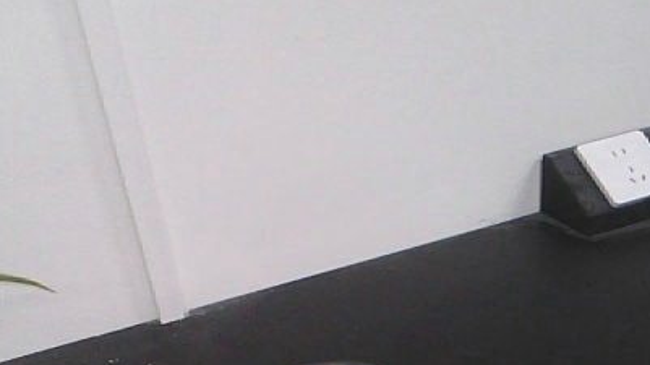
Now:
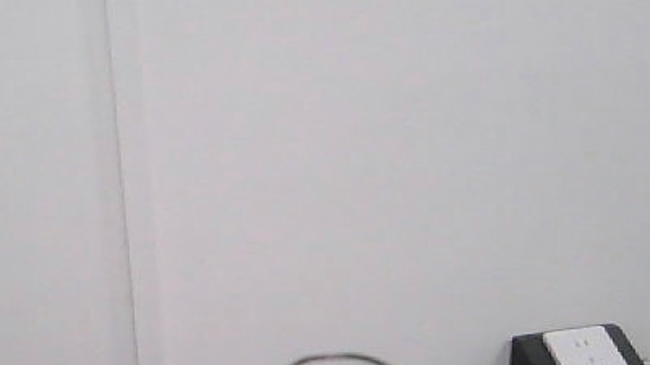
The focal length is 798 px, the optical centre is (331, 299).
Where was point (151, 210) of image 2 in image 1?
[121, 55]
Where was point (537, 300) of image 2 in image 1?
[566, 111]
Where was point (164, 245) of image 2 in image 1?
[143, 96]
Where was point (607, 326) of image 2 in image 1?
[645, 130]
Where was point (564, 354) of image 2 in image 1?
[601, 167]
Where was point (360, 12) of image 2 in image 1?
out of view
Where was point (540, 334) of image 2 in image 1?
[573, 148]
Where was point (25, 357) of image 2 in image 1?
[13, 238]
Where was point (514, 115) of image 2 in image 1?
out of view
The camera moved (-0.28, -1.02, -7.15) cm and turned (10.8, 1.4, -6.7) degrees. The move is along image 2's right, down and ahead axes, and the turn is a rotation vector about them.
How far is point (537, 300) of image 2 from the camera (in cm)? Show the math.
In image 1: (566, 111)
Lens distortion: small
With the camera's turn undone = (566, 111) rotated by (-10.8, -1.4, 6.7) degrees = (551, 292)
Shift in x = 551 - 537 = 14 px
Pixels from centre = 551 - 331 = 220 px
Depth = (focal length · move right - pixels from centre · move ahead) / shift = (798 · (-0.28) - 220 · (-7.15)) / 14 = (-223.44 - (-1573)) / 14 = 1349.56 / 14 = 96.4 cm
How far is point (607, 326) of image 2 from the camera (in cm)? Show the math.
In image 1: (645, 130)
Lens distortion: small
With the camera's turn undone = (645, 130) rotated by (-10.8, -1.4, 6.7) degrees = (626, 319)
Shift in x = 626 - 607 = 19 px
Pixels from centre = 626 - 331 = 295 px
Depth = (focal length · move right - pixels from centre · move ahead) / shift = (798 · (-0.28) - 295 · (-7.15)) / 19 = (-223.44 - (-2109.25)) / 19 = 1885.81 / 19 = 99.3 cm
